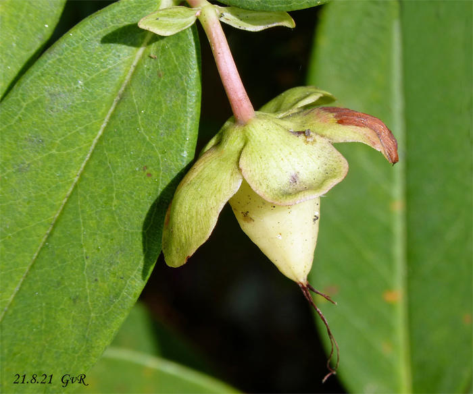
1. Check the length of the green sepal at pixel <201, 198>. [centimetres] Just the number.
1.3
